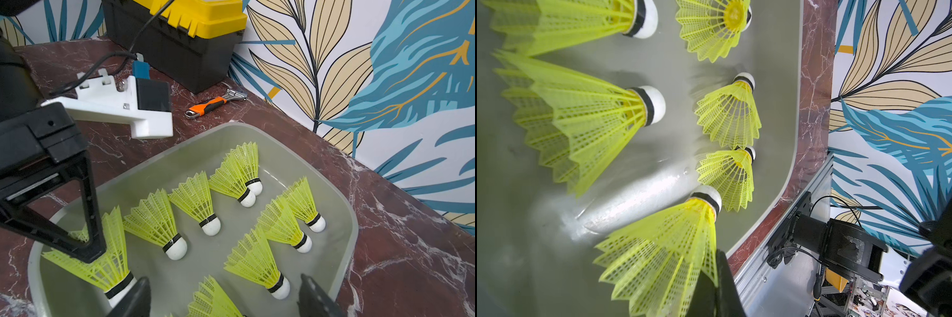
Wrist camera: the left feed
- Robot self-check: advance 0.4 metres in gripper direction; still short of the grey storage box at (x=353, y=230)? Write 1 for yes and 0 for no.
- 0
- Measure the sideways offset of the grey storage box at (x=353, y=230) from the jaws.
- My estimate is 0.173 metres to the right.
